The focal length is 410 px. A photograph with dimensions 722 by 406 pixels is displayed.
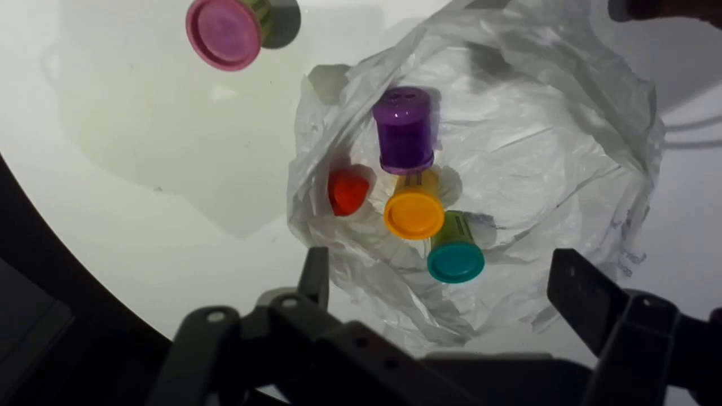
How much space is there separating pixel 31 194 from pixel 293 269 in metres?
0.32

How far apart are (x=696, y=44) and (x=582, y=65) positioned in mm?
116

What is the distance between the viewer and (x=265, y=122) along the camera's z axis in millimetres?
375

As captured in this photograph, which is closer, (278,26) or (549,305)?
(278,26)

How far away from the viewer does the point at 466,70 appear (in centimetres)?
31.6

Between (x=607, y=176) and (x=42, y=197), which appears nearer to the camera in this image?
(x=607, y=176)

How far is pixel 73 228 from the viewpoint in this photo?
51.7 cm

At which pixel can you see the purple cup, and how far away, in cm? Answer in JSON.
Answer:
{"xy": [403, 132], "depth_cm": 31.7}

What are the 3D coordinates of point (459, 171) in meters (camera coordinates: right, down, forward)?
(0.087, -0.031, 0.373)

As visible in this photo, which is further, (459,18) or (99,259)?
(99,259)

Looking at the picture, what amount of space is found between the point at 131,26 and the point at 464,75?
0.27 meters

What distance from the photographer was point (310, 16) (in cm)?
31.2

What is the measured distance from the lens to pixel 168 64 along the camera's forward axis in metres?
0.35

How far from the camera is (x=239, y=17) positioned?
27.1 cm

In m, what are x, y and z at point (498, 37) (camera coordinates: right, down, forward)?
(0.081, -0.101, 0.247)

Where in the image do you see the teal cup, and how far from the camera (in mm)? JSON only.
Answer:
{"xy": [456, 263], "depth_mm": 378}

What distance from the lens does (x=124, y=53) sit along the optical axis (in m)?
0.35

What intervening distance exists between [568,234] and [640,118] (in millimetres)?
148

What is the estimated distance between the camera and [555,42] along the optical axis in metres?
0.24
